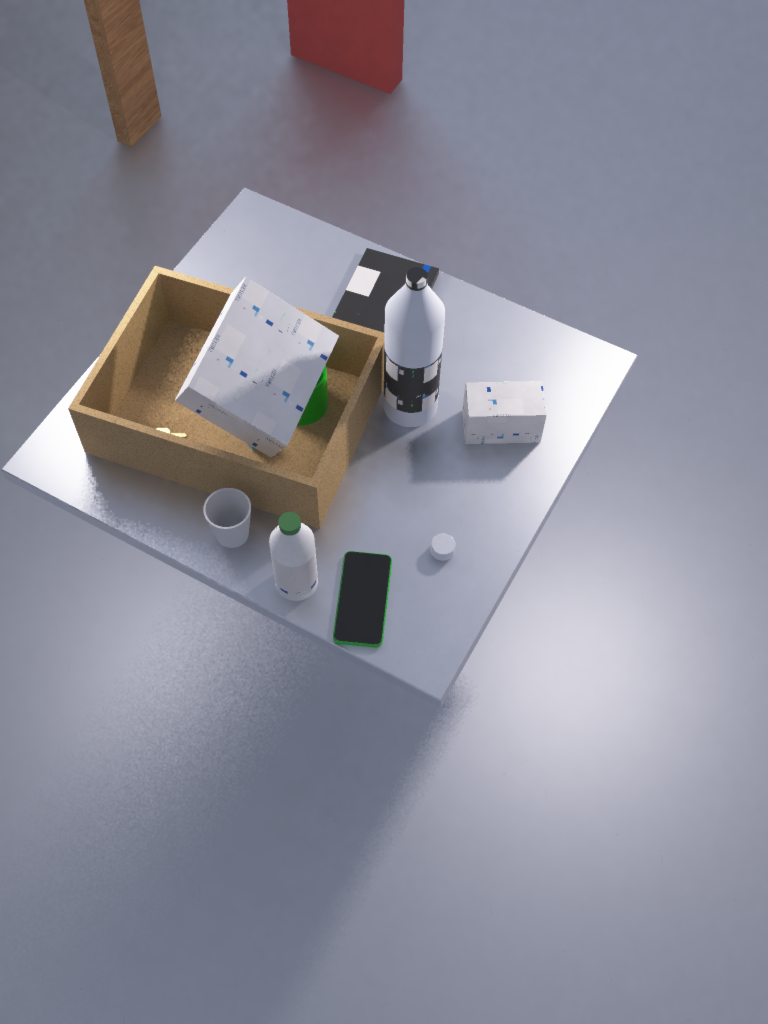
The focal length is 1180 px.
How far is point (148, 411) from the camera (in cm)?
189.7
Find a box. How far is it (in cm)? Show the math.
Position in the image: (503, 412)
Opposite edges: (463, 413), (545, 411)
Size in the image = √((545 − 463)² + (413 − 411)²) = 82 px
Physical size ≈ 12.7 cm
Depth = focal length × physical size / size in the image = 1180 × 12.7 / 82 = 182.8 cm
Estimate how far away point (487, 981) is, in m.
2.176
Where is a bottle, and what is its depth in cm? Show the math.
Position in the image: (293, 558)
Opposite edges: (272, 559), (315, 553)
Size in the image = √((315 − 272)² + (559 − 553)²) = 43 px
Physical size ≈ 6.0 cm
Depth = focal length × physical size / size in the image = 1180 × 6.0 / 43 = 164.7 cm
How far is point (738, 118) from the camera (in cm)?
334.7
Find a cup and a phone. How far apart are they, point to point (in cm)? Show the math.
Cup: at (228, 514), depth ≈ 178.4 cm
Phone: at (362, 599), depth ≈ 172.6 cm
Offset in the image plane ≈ 23.9 cm
Depth offset = 178.4 − 172.6 = 5.8 cm
Straight-line distance = √(offset in the image plane² + depth offset²) = √(23.9² + 5.8²) = 24.6 cm
